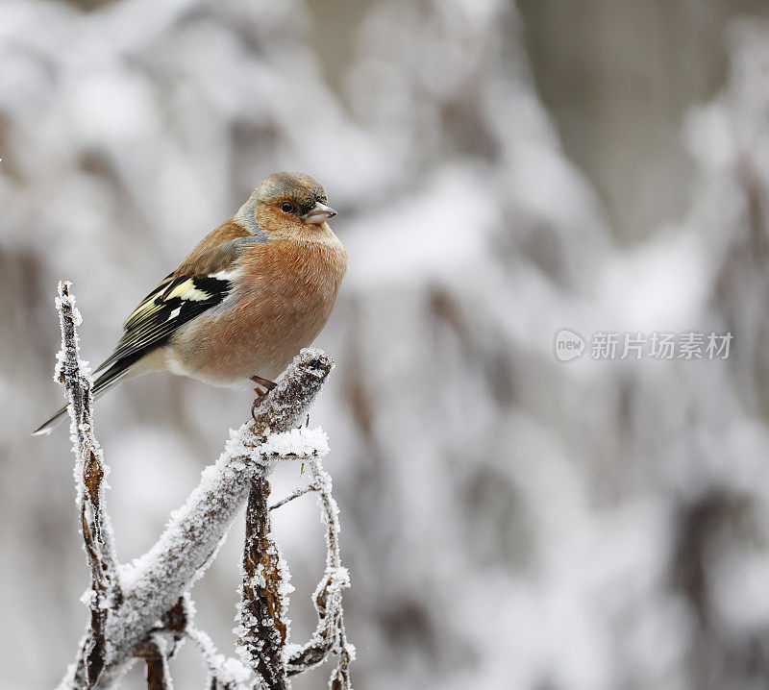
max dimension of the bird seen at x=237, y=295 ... 13.8 cm
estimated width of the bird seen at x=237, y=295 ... 5.5 cm
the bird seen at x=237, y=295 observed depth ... 42.3 cm
